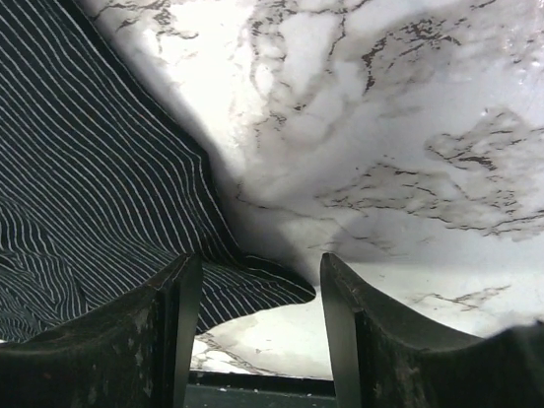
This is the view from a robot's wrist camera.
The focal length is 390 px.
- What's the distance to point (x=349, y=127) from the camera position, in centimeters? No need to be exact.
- 12cm
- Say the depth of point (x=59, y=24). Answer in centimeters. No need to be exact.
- 13cm
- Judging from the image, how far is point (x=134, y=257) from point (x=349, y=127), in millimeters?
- 124mm
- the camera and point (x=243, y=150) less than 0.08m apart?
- no
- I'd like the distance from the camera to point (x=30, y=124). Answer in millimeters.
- 156mm
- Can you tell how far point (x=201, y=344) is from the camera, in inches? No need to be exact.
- 9in
